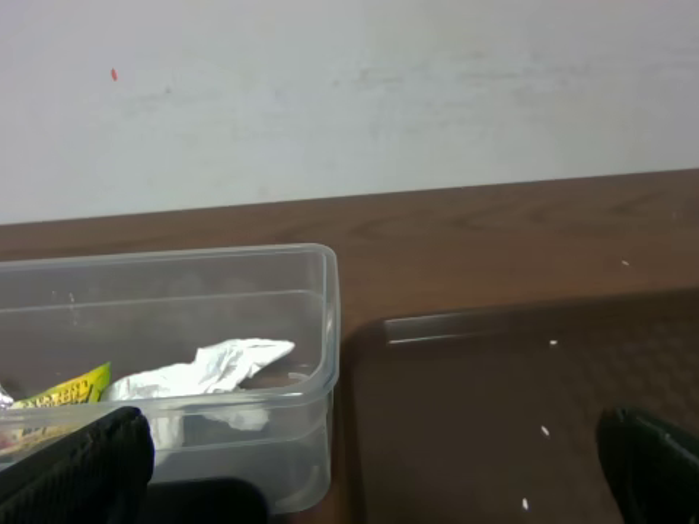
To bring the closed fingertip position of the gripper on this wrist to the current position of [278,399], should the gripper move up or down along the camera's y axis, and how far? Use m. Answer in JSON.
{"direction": "down", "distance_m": 0.025}

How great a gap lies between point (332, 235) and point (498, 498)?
1.114ft

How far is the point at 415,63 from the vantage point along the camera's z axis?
0.544 meters

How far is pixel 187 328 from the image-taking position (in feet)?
1.111

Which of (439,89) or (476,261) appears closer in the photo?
(476,261)

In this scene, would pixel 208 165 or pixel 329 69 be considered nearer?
pixel 329 69

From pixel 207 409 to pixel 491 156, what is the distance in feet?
1.669

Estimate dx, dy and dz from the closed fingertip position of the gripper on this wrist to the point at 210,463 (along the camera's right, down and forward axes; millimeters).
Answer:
(-70, 62, 132)

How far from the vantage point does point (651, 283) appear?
1.350 feet

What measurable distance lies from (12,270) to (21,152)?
33.6 centimetres

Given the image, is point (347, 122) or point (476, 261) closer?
point (476, 261)

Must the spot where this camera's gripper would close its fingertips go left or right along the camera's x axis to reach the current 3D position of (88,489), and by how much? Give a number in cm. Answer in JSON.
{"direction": "left", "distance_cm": 4.8}

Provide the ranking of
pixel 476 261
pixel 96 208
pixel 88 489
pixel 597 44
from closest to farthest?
pixel 88 489 → pixel 476 261 → pixel 597 44 → pixel 96 208

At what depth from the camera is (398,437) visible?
0.290 meters

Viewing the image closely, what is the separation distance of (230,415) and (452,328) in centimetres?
21.1

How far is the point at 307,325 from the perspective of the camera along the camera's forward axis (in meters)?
0.326

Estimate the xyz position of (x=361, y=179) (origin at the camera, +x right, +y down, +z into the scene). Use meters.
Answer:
(0.017, -0.106, 0.610)

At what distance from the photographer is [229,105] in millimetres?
557

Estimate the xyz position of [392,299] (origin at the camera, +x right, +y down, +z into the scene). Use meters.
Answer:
(0.039, 0.033, 0.422)

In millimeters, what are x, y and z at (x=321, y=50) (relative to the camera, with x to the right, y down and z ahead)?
(-31, -238, 533)

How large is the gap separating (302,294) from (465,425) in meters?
0.134

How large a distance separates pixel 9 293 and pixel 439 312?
30.4cm

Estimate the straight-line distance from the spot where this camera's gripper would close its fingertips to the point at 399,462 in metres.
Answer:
0.200

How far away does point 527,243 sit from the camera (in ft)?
1.600

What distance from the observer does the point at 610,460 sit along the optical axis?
0.085 metres

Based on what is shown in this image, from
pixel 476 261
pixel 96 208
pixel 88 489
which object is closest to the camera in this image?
pixel 88 489

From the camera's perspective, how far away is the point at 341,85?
1.812ft
